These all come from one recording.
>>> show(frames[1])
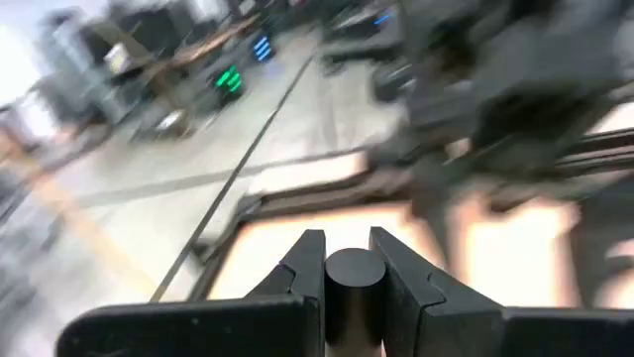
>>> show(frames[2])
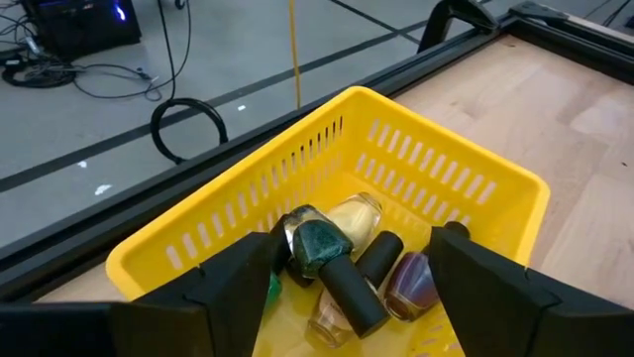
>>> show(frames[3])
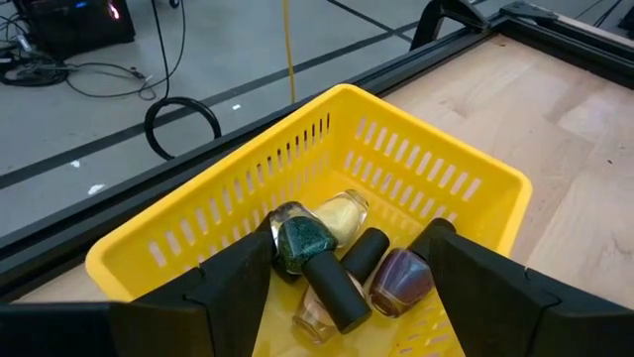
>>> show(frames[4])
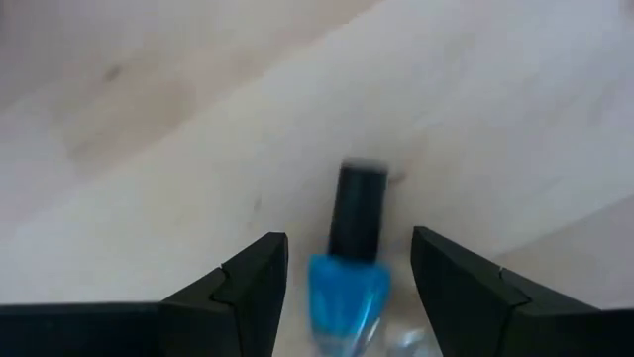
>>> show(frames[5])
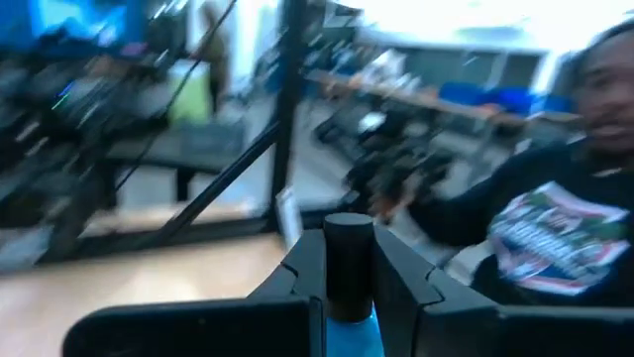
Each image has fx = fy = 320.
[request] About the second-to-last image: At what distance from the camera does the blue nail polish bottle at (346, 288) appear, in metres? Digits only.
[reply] 0.10
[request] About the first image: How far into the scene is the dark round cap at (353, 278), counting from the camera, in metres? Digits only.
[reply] 0.08
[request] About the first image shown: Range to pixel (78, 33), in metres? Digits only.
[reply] 3.91
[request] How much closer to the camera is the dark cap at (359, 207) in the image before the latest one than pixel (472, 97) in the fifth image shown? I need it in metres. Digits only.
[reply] 3.12
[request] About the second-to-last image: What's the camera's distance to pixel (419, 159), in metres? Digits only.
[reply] 0.11
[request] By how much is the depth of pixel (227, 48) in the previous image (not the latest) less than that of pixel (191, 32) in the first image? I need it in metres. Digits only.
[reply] 4.36
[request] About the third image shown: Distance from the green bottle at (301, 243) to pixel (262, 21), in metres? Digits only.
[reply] 2.44
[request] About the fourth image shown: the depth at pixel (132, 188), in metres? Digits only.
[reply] 0.12
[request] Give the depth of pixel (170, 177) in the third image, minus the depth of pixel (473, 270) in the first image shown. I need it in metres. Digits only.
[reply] -0.21
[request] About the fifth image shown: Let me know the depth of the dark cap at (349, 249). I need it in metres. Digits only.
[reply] 0.09
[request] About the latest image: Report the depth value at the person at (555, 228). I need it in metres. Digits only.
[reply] 0.63
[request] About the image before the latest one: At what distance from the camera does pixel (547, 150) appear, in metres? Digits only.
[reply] 0.10
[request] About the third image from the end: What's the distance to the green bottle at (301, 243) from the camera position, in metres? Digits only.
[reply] 0.14
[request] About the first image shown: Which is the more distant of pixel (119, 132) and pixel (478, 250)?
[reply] pixel (119, 132)
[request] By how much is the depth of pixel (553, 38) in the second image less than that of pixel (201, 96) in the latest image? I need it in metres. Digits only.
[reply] 0.70
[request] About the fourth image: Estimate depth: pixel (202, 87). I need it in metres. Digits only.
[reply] 0.12
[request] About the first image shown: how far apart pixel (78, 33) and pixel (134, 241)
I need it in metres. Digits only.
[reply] 3.20
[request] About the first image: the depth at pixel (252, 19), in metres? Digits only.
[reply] 5.08
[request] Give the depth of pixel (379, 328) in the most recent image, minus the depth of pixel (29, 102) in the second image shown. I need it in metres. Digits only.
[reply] -1.35
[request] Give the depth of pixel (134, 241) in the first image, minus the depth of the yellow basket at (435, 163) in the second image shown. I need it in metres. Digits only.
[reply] 2.16
